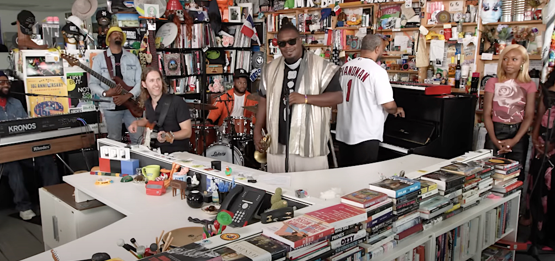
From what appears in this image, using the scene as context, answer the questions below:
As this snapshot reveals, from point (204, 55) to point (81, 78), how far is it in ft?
5.19

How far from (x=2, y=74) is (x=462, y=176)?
4319 mm

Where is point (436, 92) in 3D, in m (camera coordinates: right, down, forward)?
(1.45, -0.34, 4.10)

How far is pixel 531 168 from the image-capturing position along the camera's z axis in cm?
381

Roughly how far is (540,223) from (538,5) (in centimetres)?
204

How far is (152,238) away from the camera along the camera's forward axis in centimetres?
201

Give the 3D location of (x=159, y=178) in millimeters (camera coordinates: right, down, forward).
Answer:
(-726, 293, 2757)

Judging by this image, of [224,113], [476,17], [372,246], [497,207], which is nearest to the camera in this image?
[372,246]

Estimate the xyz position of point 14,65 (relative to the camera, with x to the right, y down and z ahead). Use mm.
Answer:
(-3170, -783, 5383)

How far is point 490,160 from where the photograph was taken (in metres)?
2.65

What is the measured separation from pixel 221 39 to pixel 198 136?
7.63 feet

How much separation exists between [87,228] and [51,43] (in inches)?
137

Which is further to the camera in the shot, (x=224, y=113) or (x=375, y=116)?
(x=224, y=113)

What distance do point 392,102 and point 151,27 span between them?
368 centimetres

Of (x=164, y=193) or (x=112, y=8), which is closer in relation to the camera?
(x=164, y=193)

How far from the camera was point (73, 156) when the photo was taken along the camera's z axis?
14.7ft

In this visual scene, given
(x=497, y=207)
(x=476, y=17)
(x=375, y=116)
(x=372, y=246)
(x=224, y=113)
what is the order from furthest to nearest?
(x=224, y=113) → (x=476, y=17) → (x=375, y=116) → (x=497, y=207) → (x=372, y=246)

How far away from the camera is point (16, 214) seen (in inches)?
179

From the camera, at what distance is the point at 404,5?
5.33 meters

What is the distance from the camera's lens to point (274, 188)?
2266 mm

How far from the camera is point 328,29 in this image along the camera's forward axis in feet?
20.4

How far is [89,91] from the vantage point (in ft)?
18.1
